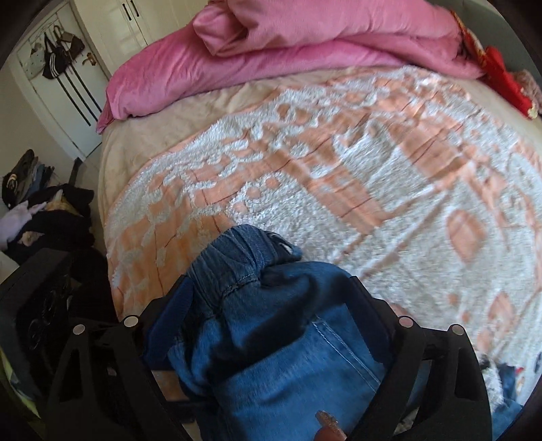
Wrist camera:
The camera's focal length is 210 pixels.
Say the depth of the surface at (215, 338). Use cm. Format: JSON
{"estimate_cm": 9.3}
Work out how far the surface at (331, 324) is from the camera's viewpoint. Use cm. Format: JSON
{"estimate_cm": 9.3}
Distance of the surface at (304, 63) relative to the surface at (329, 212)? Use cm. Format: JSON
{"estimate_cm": 34.6}
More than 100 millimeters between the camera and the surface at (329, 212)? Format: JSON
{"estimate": true}
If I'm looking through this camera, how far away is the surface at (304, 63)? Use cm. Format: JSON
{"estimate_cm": 32.2}
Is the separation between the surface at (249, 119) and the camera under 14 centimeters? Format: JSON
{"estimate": false}
